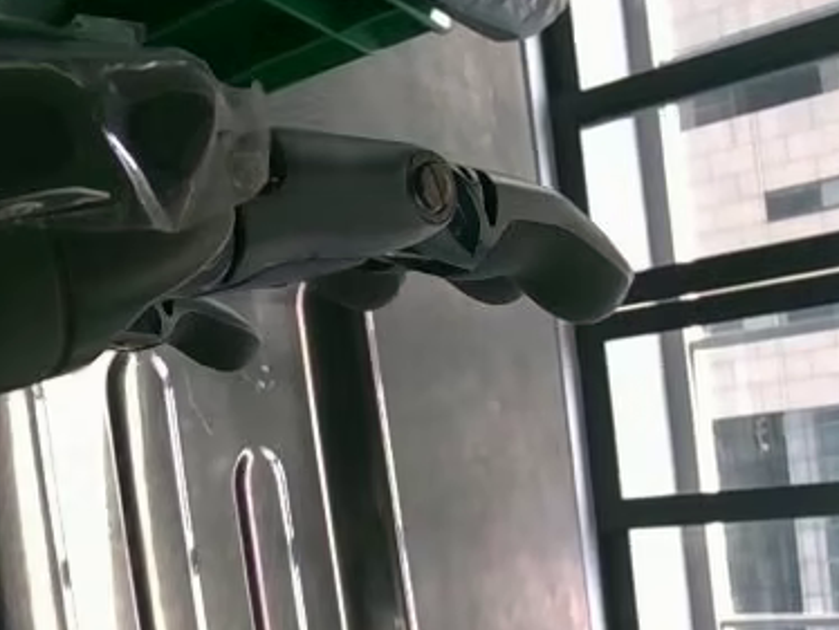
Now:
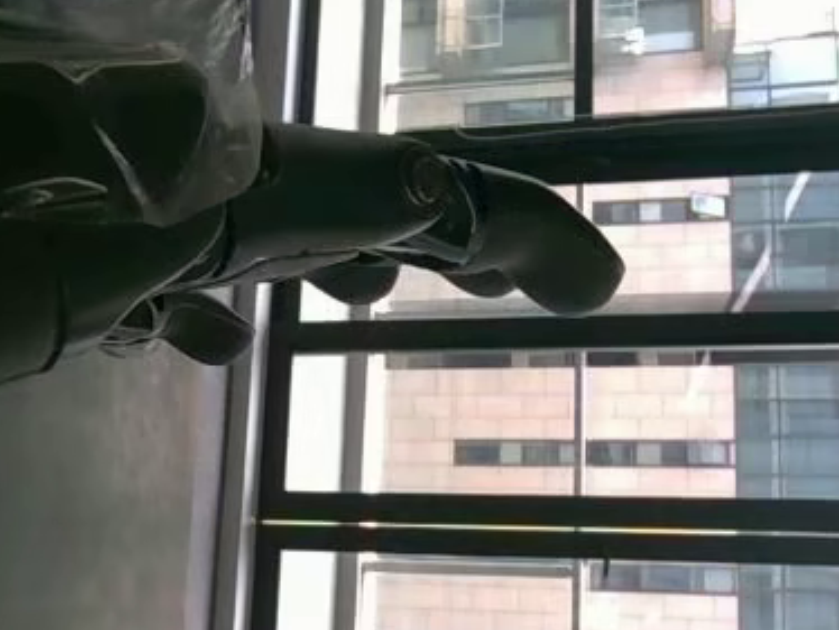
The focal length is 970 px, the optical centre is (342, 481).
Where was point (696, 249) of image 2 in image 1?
out of view
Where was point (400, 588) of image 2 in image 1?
[731, 366]
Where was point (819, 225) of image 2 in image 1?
out of view
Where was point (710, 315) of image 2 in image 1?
out of view
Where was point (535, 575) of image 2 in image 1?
out of view
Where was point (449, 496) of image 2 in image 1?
[768, 254]
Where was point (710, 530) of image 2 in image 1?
out of view
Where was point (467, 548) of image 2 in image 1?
[798, 307]
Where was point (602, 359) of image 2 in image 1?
out of view
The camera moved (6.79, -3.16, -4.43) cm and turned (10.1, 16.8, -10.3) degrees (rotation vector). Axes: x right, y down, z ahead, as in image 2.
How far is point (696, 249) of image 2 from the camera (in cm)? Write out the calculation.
In image 1: out of view, so can't triangulate
Depth ~ 294.4 cm
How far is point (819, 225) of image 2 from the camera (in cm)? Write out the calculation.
In image 1: out of view, so can't triangulate
Depth ~ 283.5 cm
